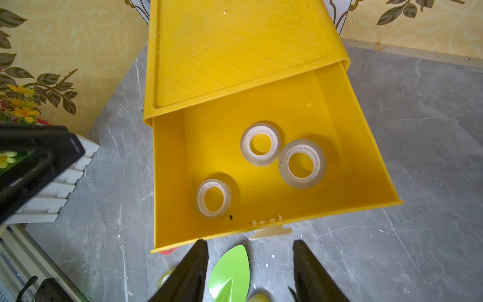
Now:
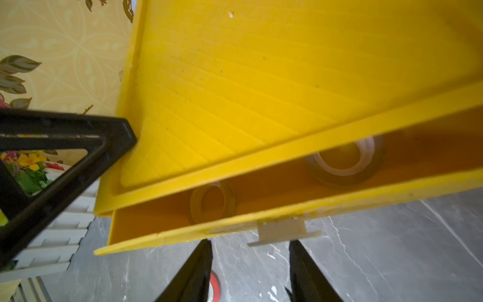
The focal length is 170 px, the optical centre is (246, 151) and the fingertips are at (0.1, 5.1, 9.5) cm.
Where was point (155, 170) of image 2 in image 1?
[180, 96]
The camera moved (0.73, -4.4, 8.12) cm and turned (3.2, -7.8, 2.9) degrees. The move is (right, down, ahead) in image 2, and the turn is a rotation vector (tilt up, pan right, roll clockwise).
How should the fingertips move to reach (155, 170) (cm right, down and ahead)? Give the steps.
In image 1: (180, 96)
Lens distortion: small, but non-square pixels can throw off triangulation
Depth ≈ 8.7 cm
Right of the camera = (x - centre x) * depth / focal length = (155 - 246) * 8.7 / 170 = -4.7 cm
Down from the camera = (y - centre y) * depth / focal length = (170 - 151) * 8.7 / 170 = 1.0 cm
Offset = (right, down, depth) - fingertips = (-4.7, 1.0, 8.7) - (0.1, 5.1, 9.5) = (-4.8, -4.1, -0.8) cm
Between the fingers? no
